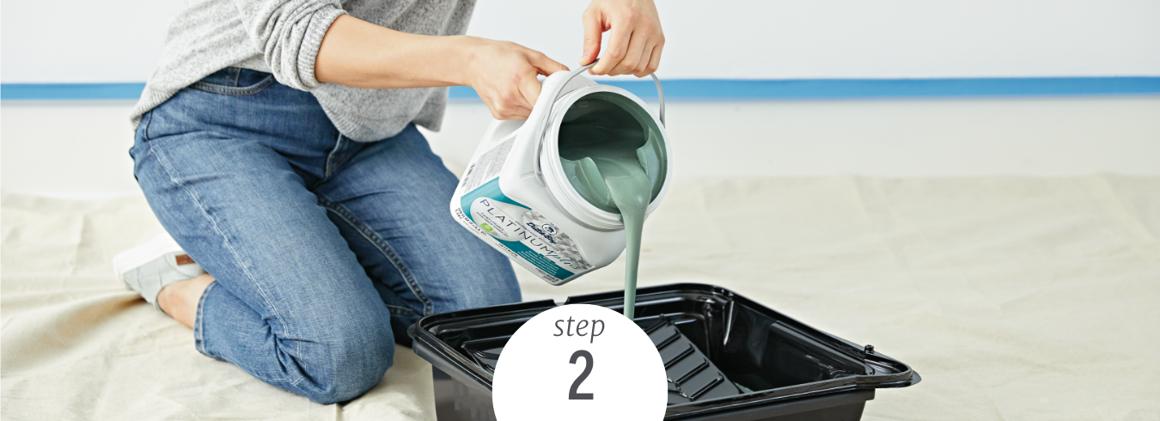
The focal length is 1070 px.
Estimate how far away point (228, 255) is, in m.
1.26
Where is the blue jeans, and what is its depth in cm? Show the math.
Pixel: (308, 234)
Opposite edges: (144, 116), (516, 301)
Size in the image = √((516 - 144)² + (301 - 116)²) = 415 px
Actual size ≈ 51.4 cm
Depth = focal length × actual size / size in the image = 1070 × 51.4 / 415 = 132.5 cm
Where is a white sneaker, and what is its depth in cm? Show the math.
Pixel: (155, 267)
Opposite edges: (113, 271), (198, 265)
Size in the image = √((198 - 113)² + (271 - 265)²) = 85 px
Actual size ≈ 11.8 cm
Depth = focal length × actual size / size in the image = 1070 × 11.8 / 85 = 148.5 cm
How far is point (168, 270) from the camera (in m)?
1.47
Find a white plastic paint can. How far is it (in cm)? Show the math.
Pixel: (543, 185)
Opposite edges: (497, 247), (655, 78)
Size in the image = √((655 - 497)² + (247 - 78)²) = 231 px
Actual size ≈ 23.1 cm
Depth = focal length × actual size / size in the image = 1070 × 23.1 / 231 = 107.0 cm
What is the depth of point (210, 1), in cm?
133.6
